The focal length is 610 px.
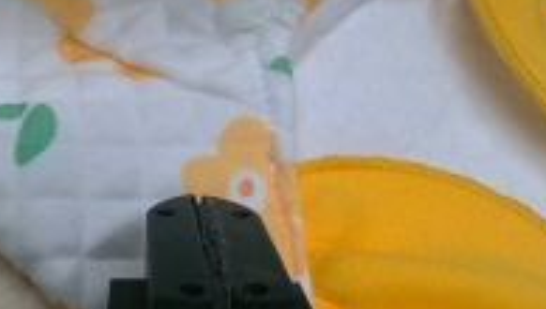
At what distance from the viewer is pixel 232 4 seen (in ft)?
0.409

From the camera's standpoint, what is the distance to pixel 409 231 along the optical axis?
11.4 centimetres

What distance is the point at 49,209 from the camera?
3.55 inches

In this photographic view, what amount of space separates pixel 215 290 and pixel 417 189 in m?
0.058

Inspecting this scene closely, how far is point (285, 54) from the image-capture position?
4.99 inches

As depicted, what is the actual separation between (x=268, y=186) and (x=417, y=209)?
0.031 metres

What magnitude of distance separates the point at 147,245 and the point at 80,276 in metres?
0.013

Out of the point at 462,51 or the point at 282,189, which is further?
the point at 462,51

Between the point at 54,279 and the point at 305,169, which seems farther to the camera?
the point at 305,169

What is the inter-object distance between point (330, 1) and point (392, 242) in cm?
6.2

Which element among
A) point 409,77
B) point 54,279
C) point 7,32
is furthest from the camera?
point 409,77

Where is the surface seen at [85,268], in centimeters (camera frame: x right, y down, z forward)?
(-2.8, 1.7, 8.8)

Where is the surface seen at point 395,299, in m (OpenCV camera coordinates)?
(0.019, 0.024, 0.103)

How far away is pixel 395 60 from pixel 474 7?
3.0 cm

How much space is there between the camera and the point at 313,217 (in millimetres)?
110

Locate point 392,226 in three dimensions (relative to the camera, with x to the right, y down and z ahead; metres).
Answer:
(0.020, 0.013, 0.114)

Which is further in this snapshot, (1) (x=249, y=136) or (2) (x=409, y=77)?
(2) (x=409, y=77)

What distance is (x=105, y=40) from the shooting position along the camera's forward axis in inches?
4.59

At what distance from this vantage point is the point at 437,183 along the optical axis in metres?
0.126

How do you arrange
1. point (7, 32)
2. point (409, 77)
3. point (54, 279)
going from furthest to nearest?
1. point (409, 77)
2. point (7, 32)
3. point (54, 279)

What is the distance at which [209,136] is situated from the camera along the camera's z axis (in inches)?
4.23

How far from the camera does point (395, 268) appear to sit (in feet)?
0.346

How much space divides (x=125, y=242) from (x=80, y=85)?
0.032m
